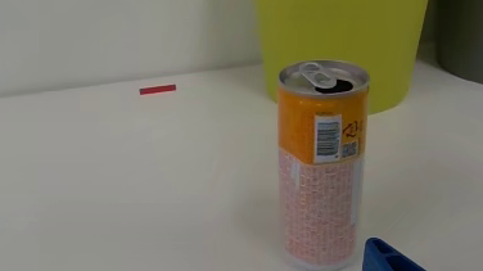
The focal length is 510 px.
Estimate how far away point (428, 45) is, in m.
0.65
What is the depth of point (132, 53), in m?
0.66
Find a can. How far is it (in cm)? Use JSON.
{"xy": [323, 118], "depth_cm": 28.1}
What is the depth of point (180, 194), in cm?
43.6
